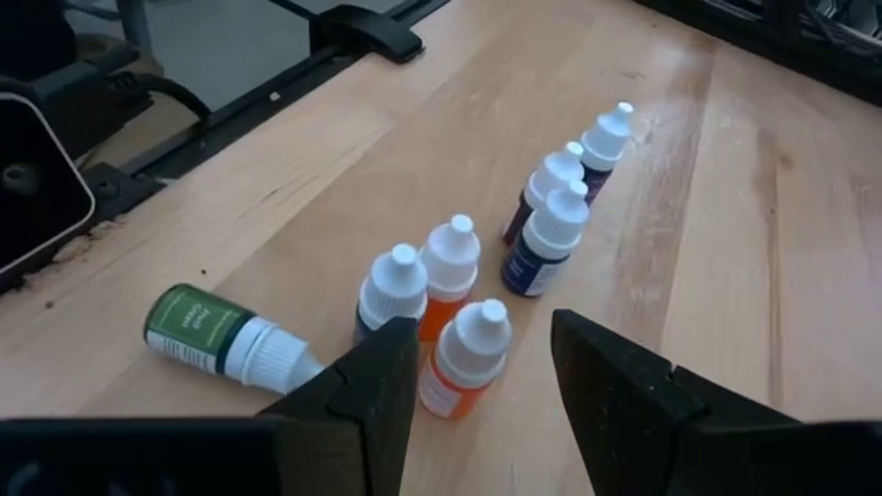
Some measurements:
Question: Say how far the tool tip is from the orange bottle at column 462, row 361. Give it in cm.
Answer: 1.0 cm

